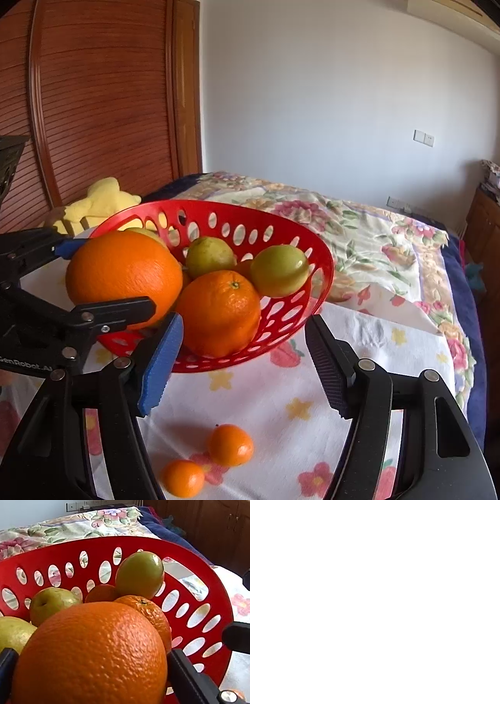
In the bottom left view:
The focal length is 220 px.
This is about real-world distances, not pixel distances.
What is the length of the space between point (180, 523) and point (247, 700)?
1.719 m

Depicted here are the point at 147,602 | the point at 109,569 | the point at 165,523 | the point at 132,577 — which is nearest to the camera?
the point at 147,602

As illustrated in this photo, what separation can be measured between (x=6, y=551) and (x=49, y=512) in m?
1.078

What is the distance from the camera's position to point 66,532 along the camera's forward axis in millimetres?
1046

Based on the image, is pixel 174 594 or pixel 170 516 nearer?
pixel 174 594

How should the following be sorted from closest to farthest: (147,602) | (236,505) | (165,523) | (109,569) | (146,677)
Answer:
(146,677) → (147,602) → (109,569) → (236,505) → (165,523)

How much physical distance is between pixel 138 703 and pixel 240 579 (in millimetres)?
381

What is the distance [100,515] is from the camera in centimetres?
119.7

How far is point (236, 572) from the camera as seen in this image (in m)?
1.364

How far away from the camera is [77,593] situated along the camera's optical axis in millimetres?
267

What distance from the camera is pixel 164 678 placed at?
0.095 meters

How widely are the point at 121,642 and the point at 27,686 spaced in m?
0.041

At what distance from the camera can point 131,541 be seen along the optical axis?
252mm

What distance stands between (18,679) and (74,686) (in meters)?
0.027

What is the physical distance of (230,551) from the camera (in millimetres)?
1357

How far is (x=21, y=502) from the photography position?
62.60 inches

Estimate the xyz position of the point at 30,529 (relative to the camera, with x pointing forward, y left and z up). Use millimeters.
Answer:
(1025, 488, 376)

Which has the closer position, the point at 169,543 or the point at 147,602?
the point at 147,602

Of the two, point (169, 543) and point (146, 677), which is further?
point (169, 543)

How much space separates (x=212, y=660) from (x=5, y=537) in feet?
3.687

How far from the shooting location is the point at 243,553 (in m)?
1.263

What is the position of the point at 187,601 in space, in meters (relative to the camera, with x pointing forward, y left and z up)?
(0.217, -0.064, 0.000)

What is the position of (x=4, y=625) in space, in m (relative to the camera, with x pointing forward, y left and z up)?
(0.132, 0.080, -0.017)
